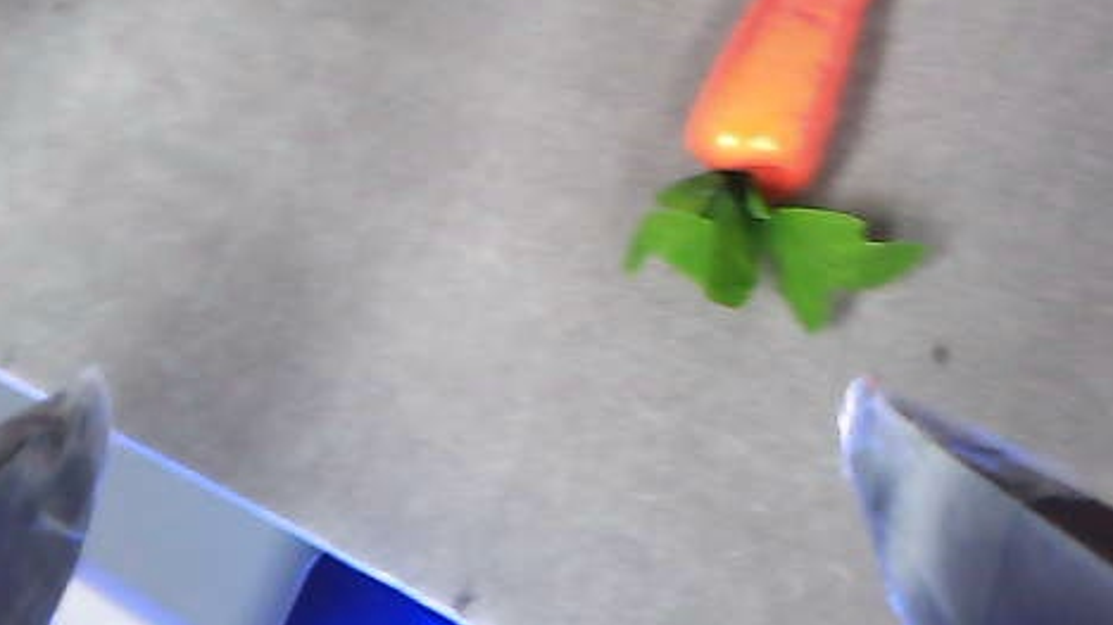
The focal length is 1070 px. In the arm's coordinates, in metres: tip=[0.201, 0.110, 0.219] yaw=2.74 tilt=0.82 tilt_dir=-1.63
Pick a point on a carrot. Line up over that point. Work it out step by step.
Carrot: pixel (764, 110)
Spot straight below the gripper: (716, 548)
Error right in the image: about 0.028 m
Error up in the image: about 0.120 m
Image right, in the arm's axes = (cos(yaw), sin(yaw)) = (cos(2.74), sin(2.74)) = (-0.920, 0.391)
Image up, in the arm's axes = (-sin(yaw), cos(yaw)) = (-0.391, -0.920)
Move = error right * image right + error up * image up = 0.028 * (-0.920, 0.391) + 0.120 * (-0.391, -0.920) = (-0.073, -0.099) m
Goal = tip + move = (0.201, 0.110) + (-0.073, -0.099) = (0.128, 0.011) m
Length of the move = sqrt((-0.073)^2 + (-0.099)^2) = 0.123 m
Lined up to begin with (within 0.02 m)? 0.123 >= 0.02, so no
